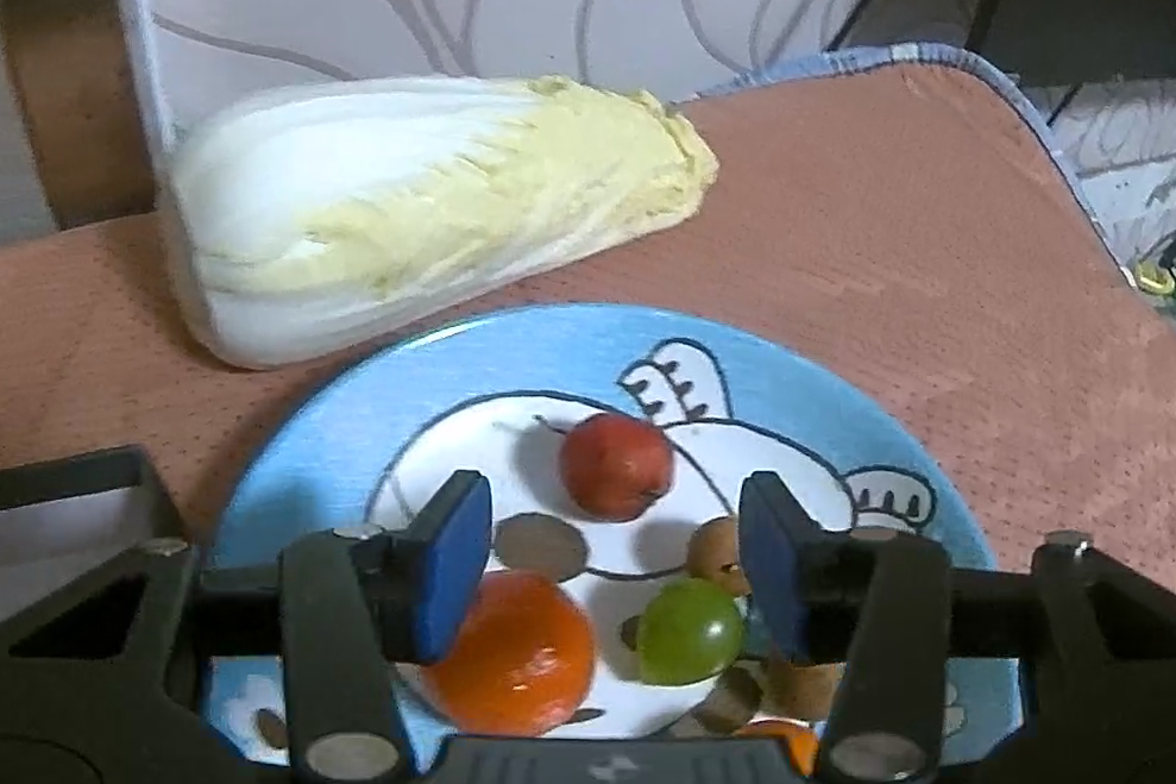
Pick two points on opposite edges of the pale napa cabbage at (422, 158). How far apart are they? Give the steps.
Actual span ~ 6.9 cm
Endpoints: (396, 80), (470, 295)
Span in the image = sqrt((470 - 396)**2 + (295 - 80)**2) = 227 px
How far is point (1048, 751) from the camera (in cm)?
5.7
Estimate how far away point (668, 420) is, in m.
0.264
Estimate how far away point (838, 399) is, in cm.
25.2
